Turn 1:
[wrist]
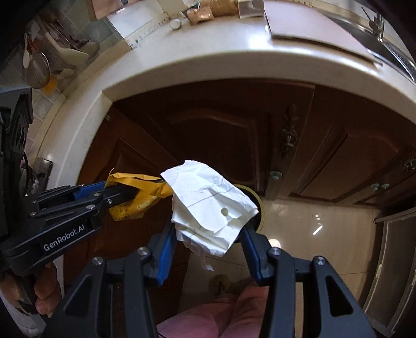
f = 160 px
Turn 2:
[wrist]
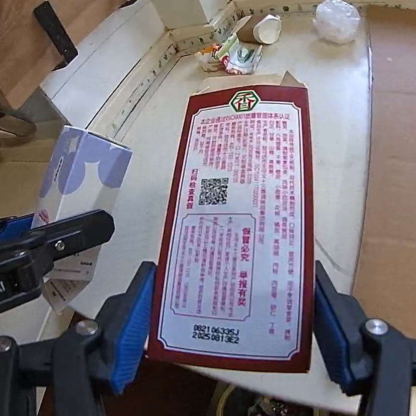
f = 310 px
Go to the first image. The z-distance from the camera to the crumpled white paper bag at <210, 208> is 96 millimeters.
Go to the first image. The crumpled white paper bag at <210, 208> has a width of 60 millimeters.
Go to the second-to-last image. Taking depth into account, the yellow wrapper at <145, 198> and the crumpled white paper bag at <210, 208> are 86 millimeters apart.
